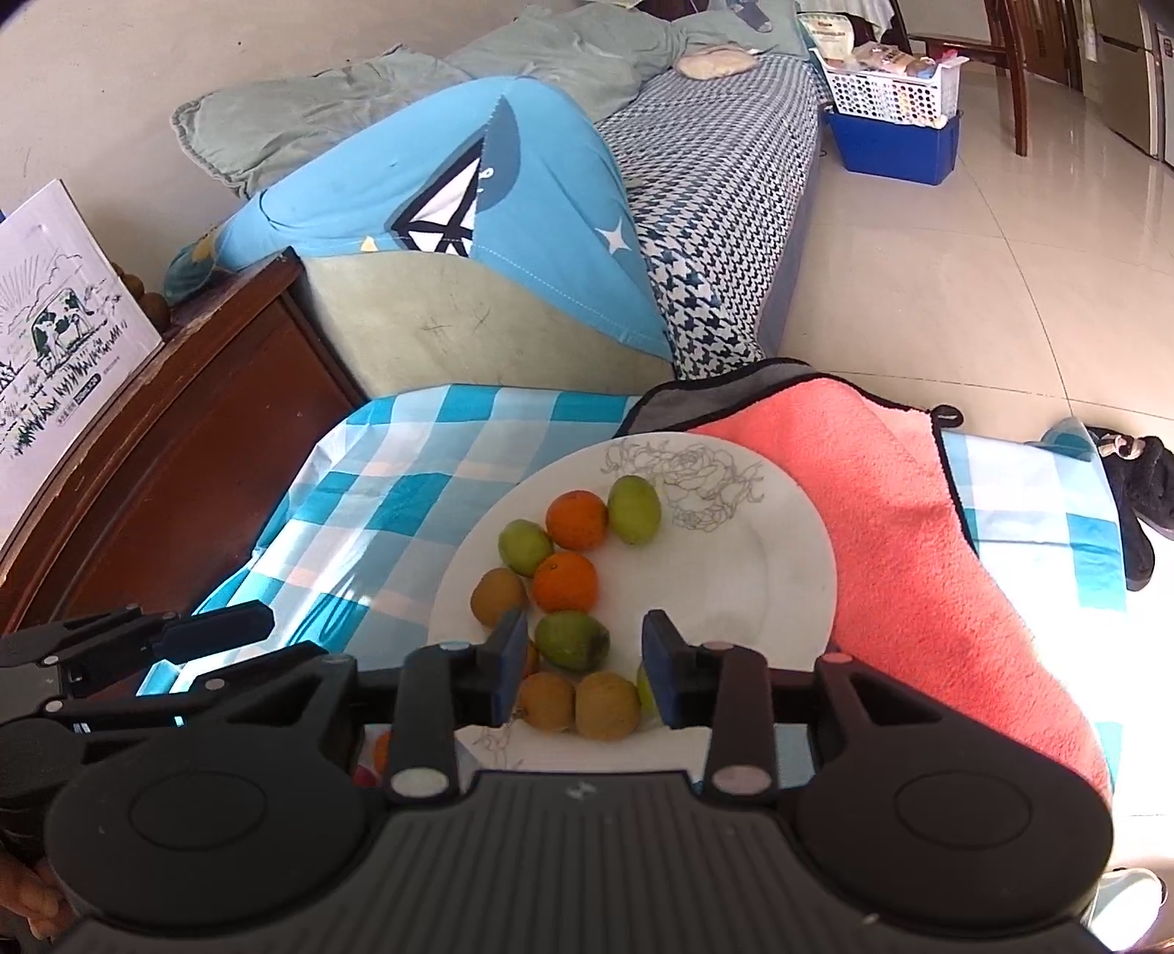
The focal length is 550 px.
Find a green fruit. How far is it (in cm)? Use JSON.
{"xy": [570, 641], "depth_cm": 22.7}
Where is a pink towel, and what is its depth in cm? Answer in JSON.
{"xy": [902, 558], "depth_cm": 19.7}
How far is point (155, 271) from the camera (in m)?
0.55
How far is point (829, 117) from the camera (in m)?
1.20
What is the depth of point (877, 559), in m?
0.21
